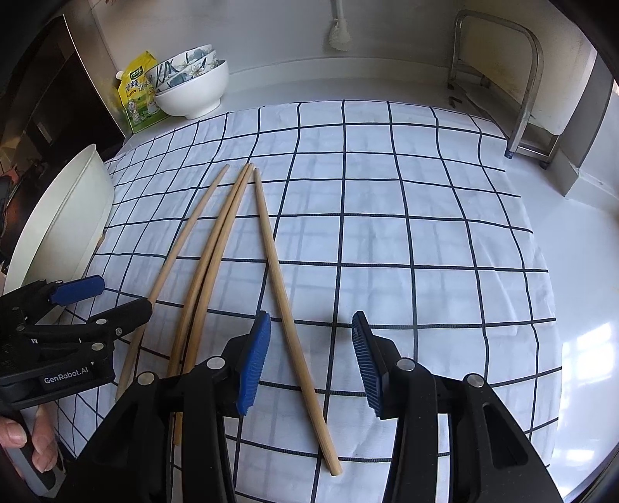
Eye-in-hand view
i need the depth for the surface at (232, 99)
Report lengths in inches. 13.6 inches
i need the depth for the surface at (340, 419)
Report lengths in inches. 4.0 inches
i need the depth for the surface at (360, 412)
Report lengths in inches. 4.0 inches
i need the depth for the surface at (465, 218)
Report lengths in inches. 6.0 inches
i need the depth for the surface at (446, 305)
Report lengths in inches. 4.9 inches
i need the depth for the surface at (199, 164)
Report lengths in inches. 9.3 inches
